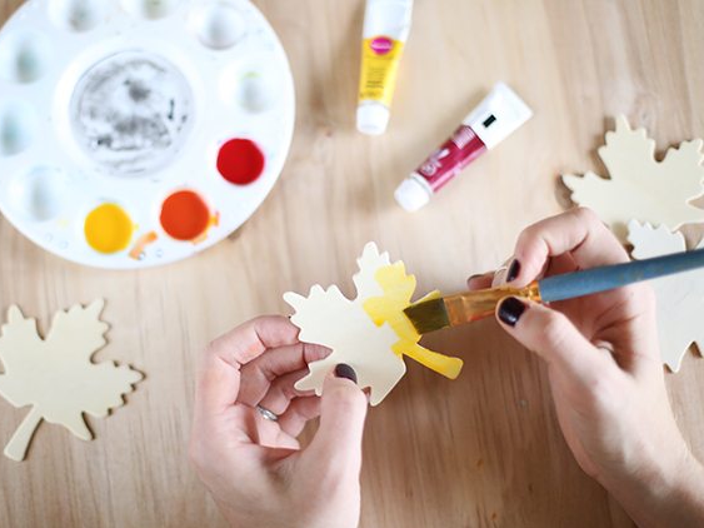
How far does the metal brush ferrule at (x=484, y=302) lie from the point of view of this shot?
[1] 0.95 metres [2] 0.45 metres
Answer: [2]
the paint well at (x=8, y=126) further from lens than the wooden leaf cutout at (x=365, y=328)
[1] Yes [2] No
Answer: [1]
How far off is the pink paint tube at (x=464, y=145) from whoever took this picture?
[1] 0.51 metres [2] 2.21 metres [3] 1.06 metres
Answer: [1]
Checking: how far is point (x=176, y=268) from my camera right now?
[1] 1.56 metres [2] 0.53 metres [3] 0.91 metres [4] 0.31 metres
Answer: [2]
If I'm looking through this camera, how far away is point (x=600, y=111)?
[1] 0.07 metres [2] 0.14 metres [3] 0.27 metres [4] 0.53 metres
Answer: [4]
